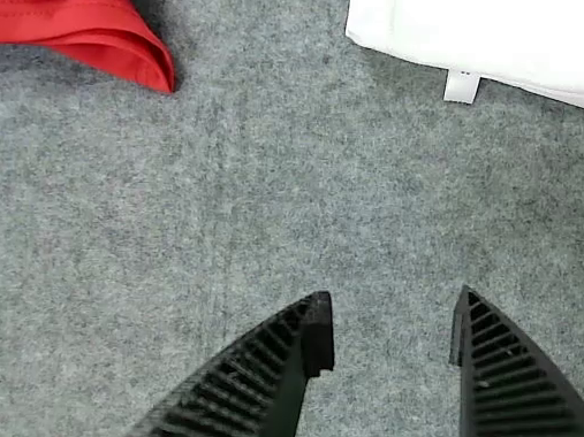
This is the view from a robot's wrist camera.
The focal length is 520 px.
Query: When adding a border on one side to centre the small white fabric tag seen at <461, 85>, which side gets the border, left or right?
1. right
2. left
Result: 1
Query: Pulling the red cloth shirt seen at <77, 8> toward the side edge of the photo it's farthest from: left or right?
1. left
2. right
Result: 2
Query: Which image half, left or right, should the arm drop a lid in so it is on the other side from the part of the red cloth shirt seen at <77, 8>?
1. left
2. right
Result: 2
